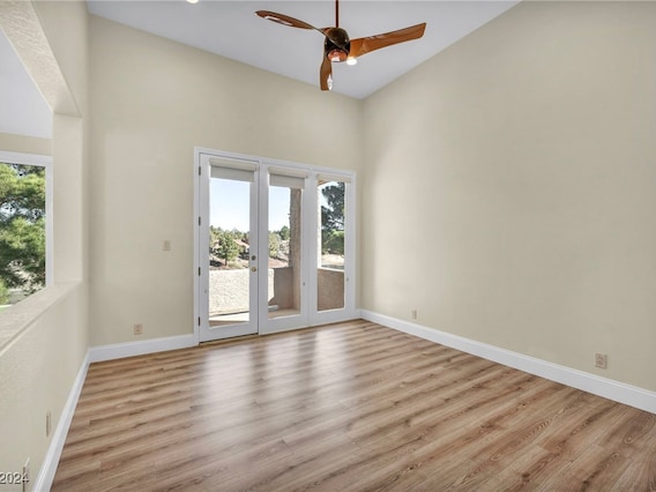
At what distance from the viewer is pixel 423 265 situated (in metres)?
4.38

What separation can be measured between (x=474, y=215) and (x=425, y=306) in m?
1.36

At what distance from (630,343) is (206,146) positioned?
186 inches

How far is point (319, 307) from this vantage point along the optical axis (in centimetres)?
507

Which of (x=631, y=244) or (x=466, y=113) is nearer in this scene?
(x=631, y=244)

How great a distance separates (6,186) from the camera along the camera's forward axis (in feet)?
16.1

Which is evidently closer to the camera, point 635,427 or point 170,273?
point 635,427

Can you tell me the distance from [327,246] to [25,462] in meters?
4.06

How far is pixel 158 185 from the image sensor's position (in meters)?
3.80

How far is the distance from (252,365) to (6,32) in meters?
3.03

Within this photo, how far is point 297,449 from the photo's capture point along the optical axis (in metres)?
2.01

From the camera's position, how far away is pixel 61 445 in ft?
6.66

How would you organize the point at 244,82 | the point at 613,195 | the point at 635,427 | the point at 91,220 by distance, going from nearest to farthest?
1. the point at 635,427
2. the point at 613,195
3. the point at 91,220
4. the point at 244,82

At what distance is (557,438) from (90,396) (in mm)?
3539

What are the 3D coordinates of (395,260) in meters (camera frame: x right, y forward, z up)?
(1.02, 4.83, -0.22)

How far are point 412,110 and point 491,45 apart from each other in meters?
1.19

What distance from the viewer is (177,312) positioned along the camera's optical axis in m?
3.91

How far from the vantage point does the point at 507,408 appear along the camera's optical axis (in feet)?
8.24

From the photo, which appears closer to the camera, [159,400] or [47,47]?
[47,47]

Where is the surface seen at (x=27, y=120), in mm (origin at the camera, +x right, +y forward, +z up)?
(-4002, 4365, 1669)

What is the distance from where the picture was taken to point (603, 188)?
2719 mm

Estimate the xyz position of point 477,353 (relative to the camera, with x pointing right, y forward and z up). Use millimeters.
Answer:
(1708, 3663, -1231)

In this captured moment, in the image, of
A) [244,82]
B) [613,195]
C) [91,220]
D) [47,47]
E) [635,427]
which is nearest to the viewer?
[47,47]
